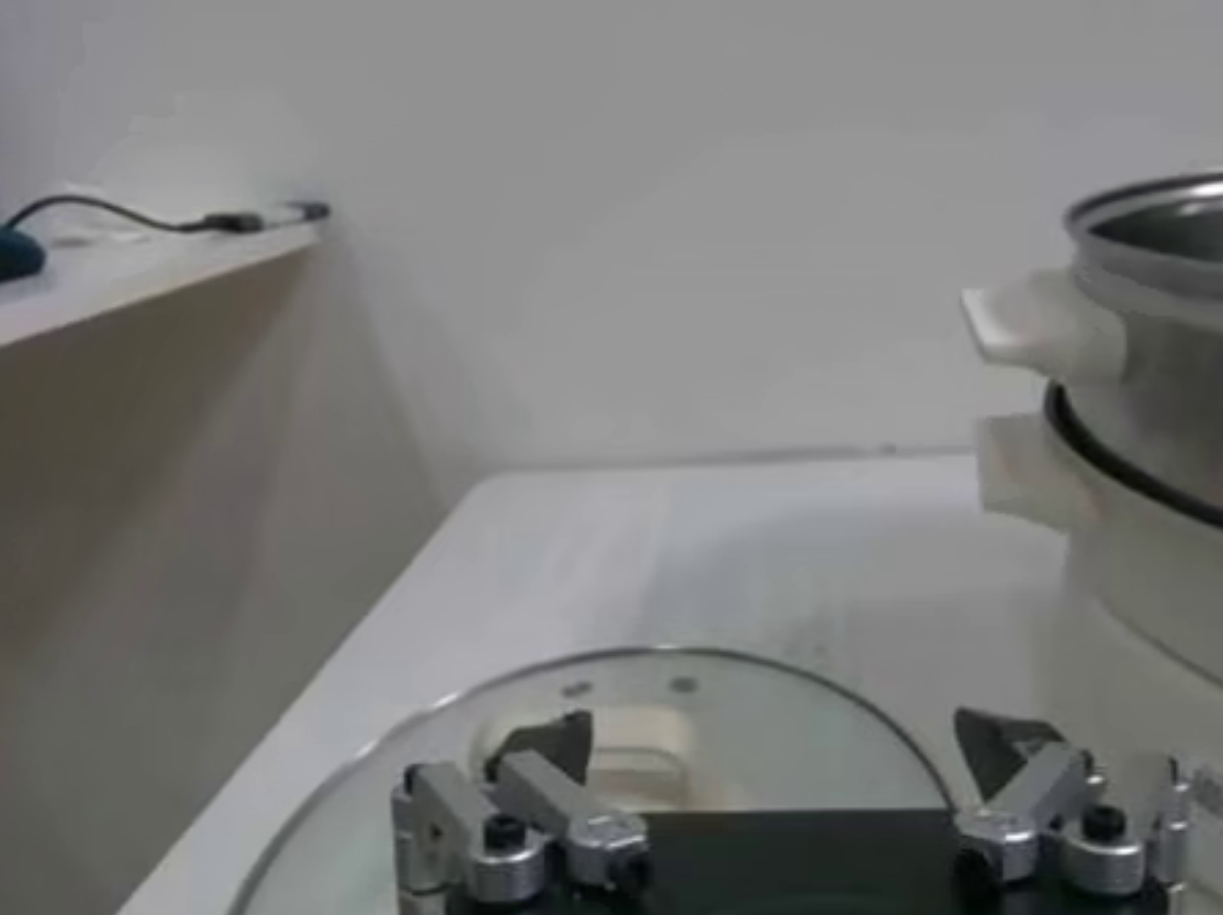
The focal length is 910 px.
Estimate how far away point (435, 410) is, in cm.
72.6
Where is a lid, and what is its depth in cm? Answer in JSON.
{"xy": [729, 732], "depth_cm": 41.7}
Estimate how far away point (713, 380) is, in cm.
69.5
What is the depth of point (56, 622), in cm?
85.2
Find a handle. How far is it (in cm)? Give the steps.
Pixel: (1045, 331)
Endpoints: (968, 326), (1122, 326)
Size in the image = 1122 - 968 = 154 px
Actual size: about 5.0 cm
Depth = focal length * actual size / size in the image = 910 * 5.0 / 154 = 29.5 cm
